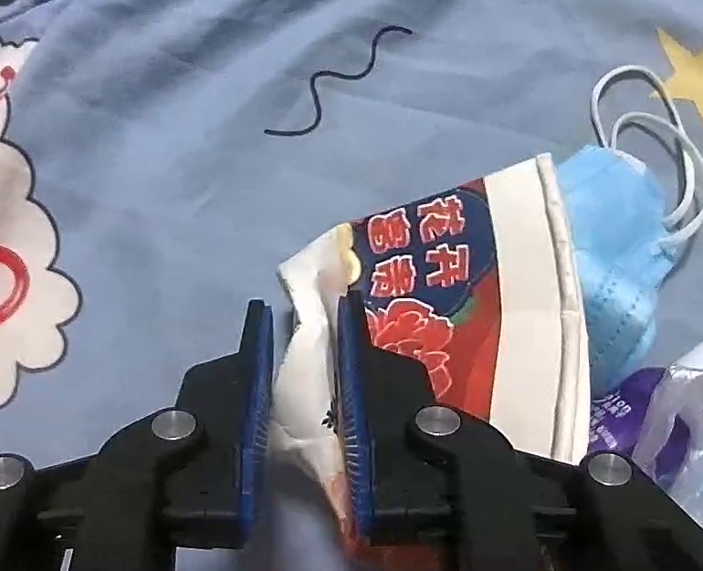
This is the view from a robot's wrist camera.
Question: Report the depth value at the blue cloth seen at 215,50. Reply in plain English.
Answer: The depth is 17.1 centimeters.

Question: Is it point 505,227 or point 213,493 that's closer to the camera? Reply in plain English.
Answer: Closer: point 213,493

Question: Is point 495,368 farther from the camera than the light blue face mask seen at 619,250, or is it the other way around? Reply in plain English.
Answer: The light blue face mask seen at 619,250 lies farther out.

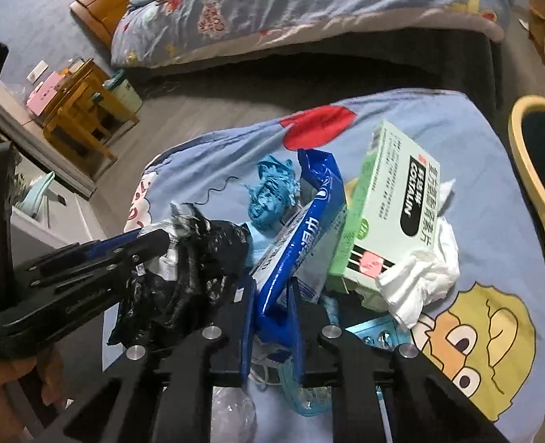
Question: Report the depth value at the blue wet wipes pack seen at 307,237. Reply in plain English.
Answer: The depth is 12.6 centimeters.

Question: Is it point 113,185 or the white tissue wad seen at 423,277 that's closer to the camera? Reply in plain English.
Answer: Closer: the white tissue wad seen at 423,277

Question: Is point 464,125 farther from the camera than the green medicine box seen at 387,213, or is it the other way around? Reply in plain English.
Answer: Point 464,125 lies farther out.

